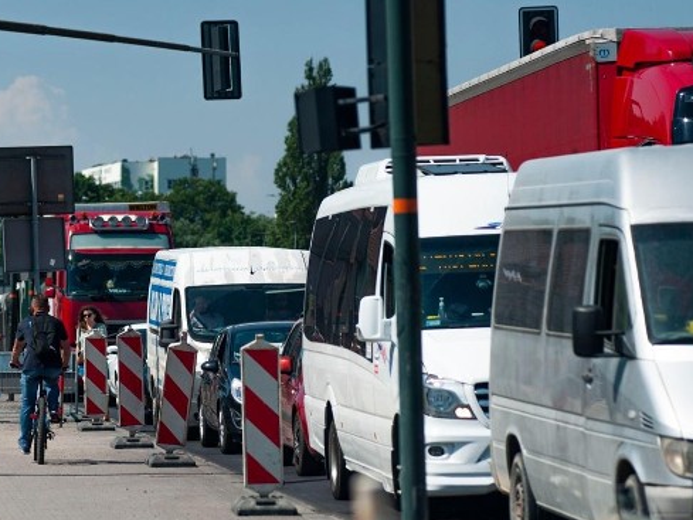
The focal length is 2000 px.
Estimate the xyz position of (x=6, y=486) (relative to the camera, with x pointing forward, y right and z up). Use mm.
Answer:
(19216, -3286, -2191)

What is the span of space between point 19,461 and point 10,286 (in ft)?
110

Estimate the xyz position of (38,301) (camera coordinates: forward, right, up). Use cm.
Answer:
(2391, -369, -49)

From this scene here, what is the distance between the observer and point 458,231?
16.8m

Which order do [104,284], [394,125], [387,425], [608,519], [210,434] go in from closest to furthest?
[394,125]
[608,519]
[387,425]
[210,434]
[104,284]

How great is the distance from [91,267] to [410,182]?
1356 inches

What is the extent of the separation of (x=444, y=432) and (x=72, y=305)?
28693 mm

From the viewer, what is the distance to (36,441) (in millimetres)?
22387

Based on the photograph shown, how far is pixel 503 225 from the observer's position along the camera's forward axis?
14.6 meters

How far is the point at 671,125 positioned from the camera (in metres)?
17.3

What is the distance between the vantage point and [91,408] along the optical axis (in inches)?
1176

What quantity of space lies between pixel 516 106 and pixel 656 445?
11317mm

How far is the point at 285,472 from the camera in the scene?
22244mm

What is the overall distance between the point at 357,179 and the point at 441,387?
5.20 meters

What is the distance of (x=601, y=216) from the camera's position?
12.4m

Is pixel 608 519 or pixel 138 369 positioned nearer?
pixel 608 519

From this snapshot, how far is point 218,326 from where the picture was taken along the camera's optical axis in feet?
96.0

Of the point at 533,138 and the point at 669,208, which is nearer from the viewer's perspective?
the point at 669,208

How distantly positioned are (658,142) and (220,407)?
9048 millimetres

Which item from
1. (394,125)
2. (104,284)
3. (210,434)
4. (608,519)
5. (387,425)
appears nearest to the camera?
(394,125)

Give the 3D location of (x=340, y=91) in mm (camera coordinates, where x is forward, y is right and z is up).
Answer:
(9889, -28, 831)

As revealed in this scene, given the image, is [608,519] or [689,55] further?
[689,55]

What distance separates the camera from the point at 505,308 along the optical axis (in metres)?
14.3
